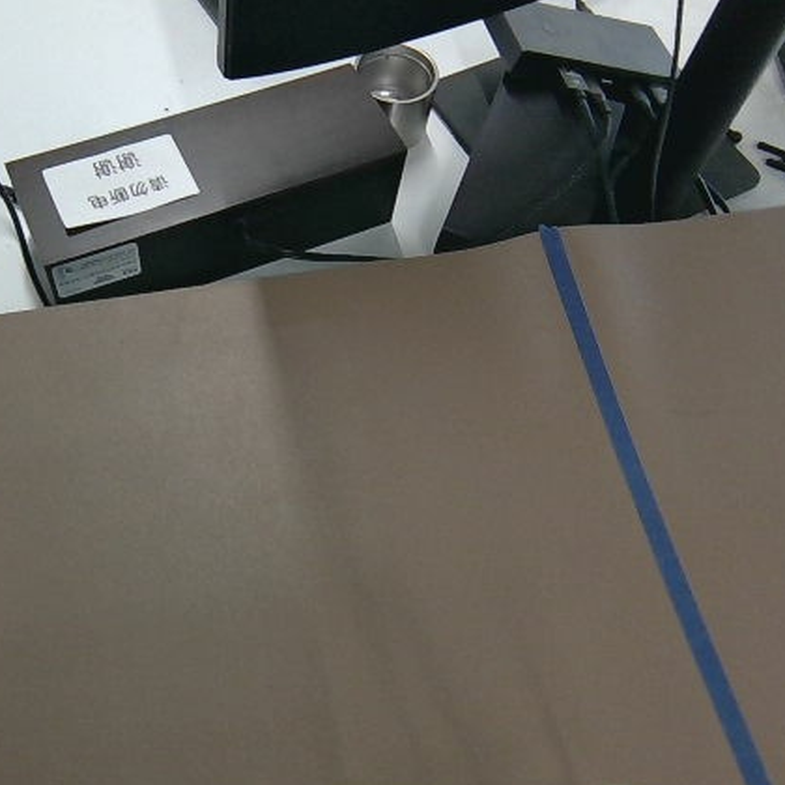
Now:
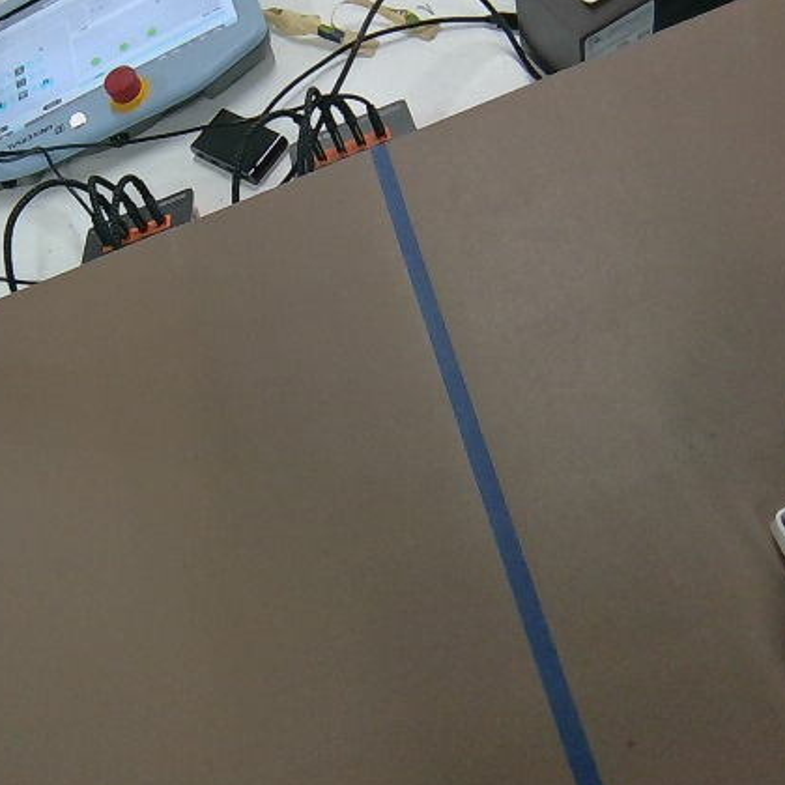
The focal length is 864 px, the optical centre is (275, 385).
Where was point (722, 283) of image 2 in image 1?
[39, 645]
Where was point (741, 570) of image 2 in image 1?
out of view
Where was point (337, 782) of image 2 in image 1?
out of view
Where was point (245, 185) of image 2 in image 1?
out of view
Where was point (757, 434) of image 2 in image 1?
out of view
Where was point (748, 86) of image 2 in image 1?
[152, 398]
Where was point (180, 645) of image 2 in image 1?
out of view
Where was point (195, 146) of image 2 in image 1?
out of view
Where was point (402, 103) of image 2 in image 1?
out of view
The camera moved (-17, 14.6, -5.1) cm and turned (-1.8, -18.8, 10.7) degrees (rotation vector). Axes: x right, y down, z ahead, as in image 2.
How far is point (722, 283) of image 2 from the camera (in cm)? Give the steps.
In image 1: (39, 645)
Lens distortion: small
Corrected for the turn = (39, 645) rotated by (1.8, 18.8, -10.7) degrees = (375, 621)
Parallax in x = 375 - 722 = -347 px
Pixels from centre = 375 - 275 = 100 px
Depth = (focal length × move right - pixels from centre × move ahead) / parallax = (864 × (-17) - 100 × (-5.1)) / (-347) = (-14688 - (-510)) / (-347) = -14178 / (-347) = 40.9 cm
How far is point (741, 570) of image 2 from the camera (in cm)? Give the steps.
In image 1: out of view, so can't triangulate
Depth ≈ 35.6 cm
